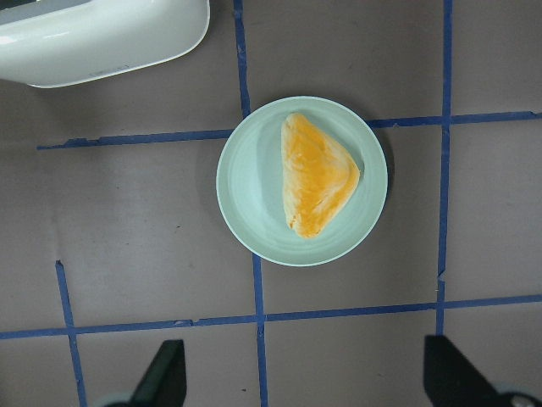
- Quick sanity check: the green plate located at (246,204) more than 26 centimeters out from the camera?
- Yep.
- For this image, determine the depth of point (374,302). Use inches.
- Its depth is about 20.0 inches.
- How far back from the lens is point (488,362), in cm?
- The depth is 52.9 centimeters.
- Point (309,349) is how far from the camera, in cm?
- 51.7 centimeters or so.
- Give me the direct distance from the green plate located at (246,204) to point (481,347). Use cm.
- Somewhere around 36.8 centimeters.
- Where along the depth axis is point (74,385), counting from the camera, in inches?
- The camera is 20.1 inches from point (74,385).
